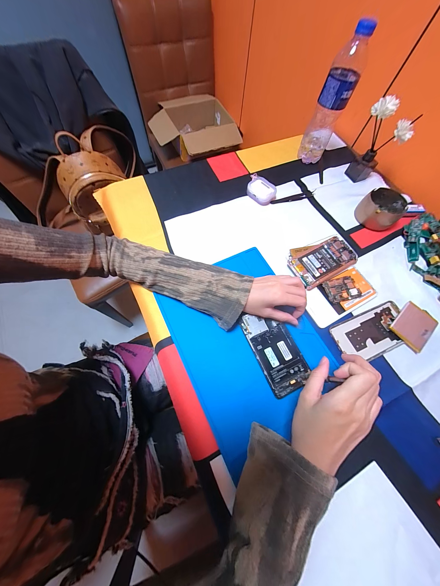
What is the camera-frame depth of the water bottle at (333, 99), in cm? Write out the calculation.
Edges: (368, 17), (307, 164)
Physical size across the line of sight ≈ 36.1 cm
Size in pixels = sqrt((368 - 307)^2 + (164 - 17)^2) = 159 px
Focal length ≈ 190 px
Depth = focal length * physical size / size in pixels = 190 * 36.1 / 159 = 43.1 cm
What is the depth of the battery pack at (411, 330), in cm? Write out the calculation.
Edges: (426, 311), (404, 343)
Physical size across the line of sight ≈ 7.1 cm
Size in pixels = sqrt((426 - 404)^2 + (343 - 311)^2) = 39 px
Depth = focal length * physical size / size in pixels = 190 * 7.1 / 39 = 34.6 cm
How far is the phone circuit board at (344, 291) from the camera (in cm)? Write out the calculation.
Edges: (327, 297), (359, 288)
Physical size across the line of sight ≈ 6.5 cm
Size in pixels = sqrt((359 - 327)^2 + (297 - 288)^2) = 33 px
Depth = focal length * physical size / size in pixels = 190 * 6.5 / 33 = 37.4 cm
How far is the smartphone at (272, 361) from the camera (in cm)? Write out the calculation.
Edges: (246, 315), (286, 396)
Physical size across the line of sight ≈ 15.3 cm
Size in pixels = sqrt((286 - 246)^2 + (396 - 315)^2) = 90 px
Depth = focal length * physical size / size in pixels = 190 * 15.3 / 90 = 32.3 cm
